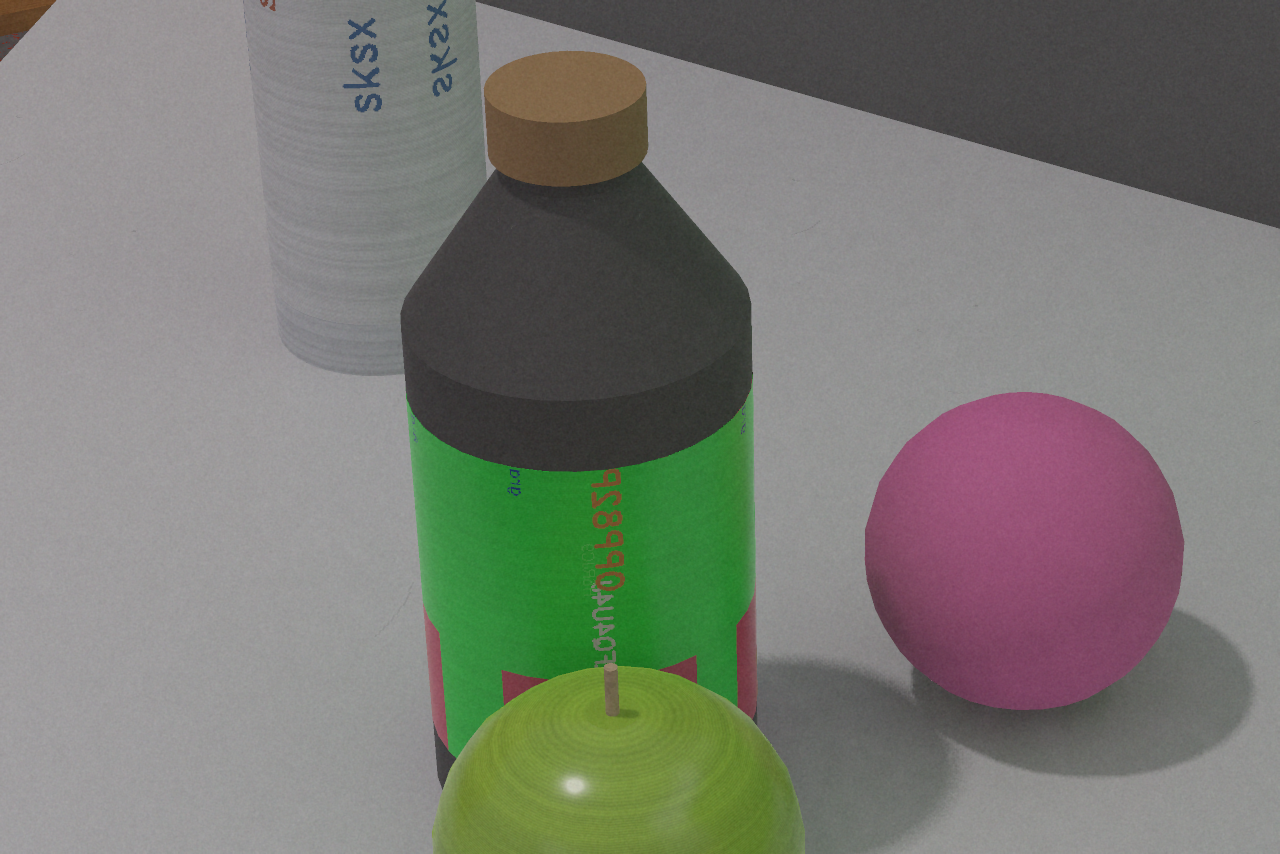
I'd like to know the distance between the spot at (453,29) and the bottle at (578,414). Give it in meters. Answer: 0.207 m.
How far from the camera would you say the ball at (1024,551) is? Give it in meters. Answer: 0.637 m.
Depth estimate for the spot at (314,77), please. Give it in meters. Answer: 0.761 m.
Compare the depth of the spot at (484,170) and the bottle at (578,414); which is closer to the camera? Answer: The bottle at (578,414).
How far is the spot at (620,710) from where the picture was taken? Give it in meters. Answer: 0.578 m.
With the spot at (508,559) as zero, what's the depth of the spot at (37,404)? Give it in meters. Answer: 0.191 m.
